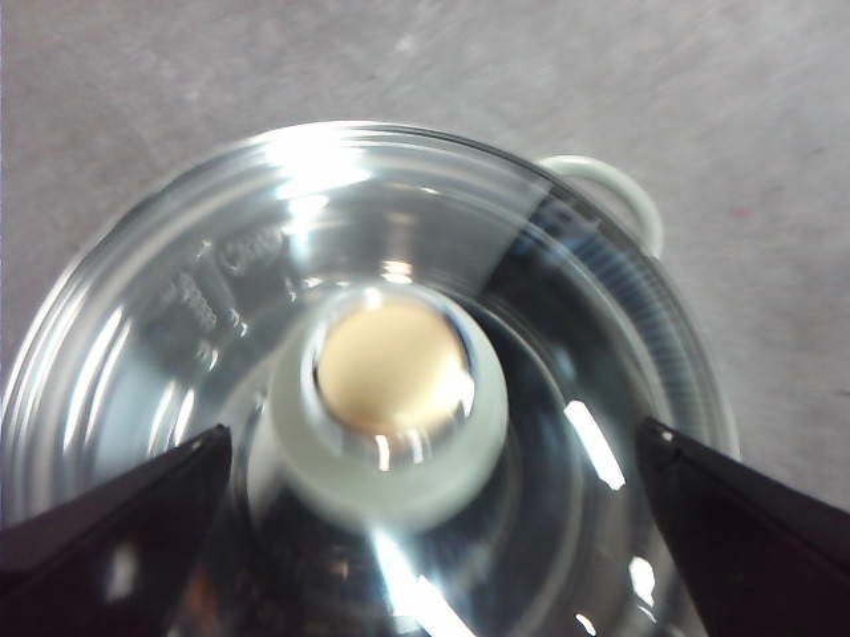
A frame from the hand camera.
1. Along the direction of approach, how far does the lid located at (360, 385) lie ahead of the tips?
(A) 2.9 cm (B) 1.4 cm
A
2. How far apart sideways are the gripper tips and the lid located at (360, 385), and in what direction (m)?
Left 0.020 m
